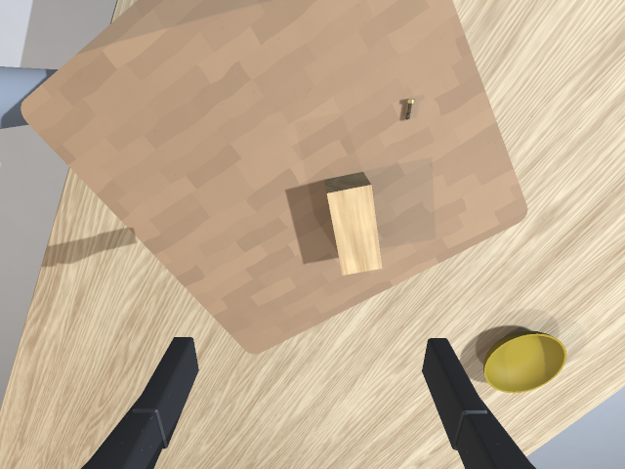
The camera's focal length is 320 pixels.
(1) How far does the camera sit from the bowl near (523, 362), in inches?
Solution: That's 18.9 in.
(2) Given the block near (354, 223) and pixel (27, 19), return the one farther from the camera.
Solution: Probably pixel (27, 19).
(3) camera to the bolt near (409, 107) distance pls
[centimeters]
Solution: Maybe 32.5 cm.
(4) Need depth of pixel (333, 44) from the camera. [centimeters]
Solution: That's 30.7 cm.
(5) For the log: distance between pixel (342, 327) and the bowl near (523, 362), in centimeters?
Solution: ~27.9 cm
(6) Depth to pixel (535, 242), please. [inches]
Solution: Approximately 15.8 in.
